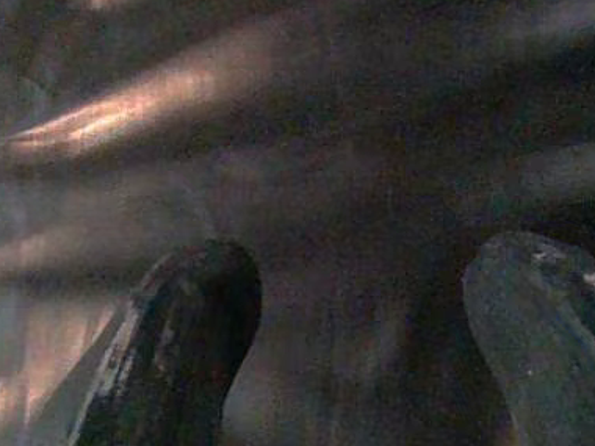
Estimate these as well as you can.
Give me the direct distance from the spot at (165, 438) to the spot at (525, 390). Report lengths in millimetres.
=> Close to 45mm.
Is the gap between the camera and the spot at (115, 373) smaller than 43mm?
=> No.
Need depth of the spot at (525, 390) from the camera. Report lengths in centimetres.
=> I'd say 7.9cm.
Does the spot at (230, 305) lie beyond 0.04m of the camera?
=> Yes.
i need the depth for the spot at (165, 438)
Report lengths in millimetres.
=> The depth is 64mm.
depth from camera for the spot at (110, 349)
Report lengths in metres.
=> Close to 0.070m.
